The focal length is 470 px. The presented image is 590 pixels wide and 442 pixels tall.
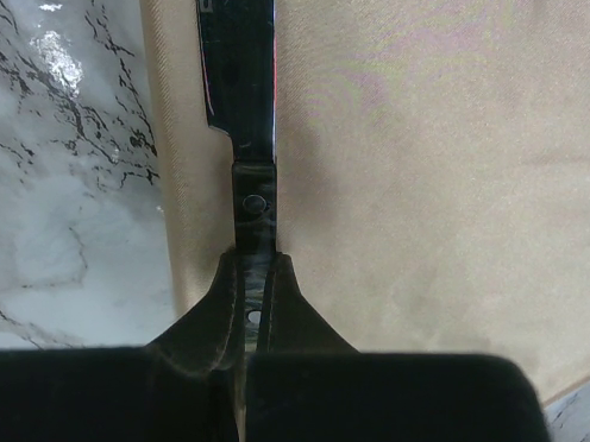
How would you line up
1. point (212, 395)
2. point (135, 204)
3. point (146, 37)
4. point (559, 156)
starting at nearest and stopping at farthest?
1. point (212, 395)
2. point (146, 37)
3. point (135, 204)
4. point (559, 156)

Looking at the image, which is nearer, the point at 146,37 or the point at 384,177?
the point at 146,37

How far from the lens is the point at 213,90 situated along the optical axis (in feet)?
0.38

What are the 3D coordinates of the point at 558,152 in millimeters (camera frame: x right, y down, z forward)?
(90, -23, 160)

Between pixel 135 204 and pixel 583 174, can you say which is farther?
pixel 583 174

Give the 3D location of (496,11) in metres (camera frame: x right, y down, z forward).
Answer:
(0.054, -0.057, 0.124)

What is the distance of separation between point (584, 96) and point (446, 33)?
0.06 meters

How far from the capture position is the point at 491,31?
0.418 ft

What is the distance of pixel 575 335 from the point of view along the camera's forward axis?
0.764 feet

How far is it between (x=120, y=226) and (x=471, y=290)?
139mm

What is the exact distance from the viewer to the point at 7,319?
0.15 m

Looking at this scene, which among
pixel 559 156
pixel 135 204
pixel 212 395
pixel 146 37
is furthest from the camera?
pixel 559 156

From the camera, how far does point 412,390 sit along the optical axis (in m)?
0.03

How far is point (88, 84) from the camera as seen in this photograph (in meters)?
0.11

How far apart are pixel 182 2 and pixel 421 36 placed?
0.06 metres

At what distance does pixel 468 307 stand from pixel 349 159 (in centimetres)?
9.8

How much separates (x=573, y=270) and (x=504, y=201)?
6.1cm

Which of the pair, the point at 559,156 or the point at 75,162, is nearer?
the point at 75,162

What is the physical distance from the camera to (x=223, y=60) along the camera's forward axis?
110mm

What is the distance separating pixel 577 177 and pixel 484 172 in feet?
0.13

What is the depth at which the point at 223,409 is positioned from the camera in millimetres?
52

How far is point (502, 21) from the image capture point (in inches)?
4.98

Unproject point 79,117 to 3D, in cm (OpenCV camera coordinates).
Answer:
(-5.5, -2.7, 11.7)
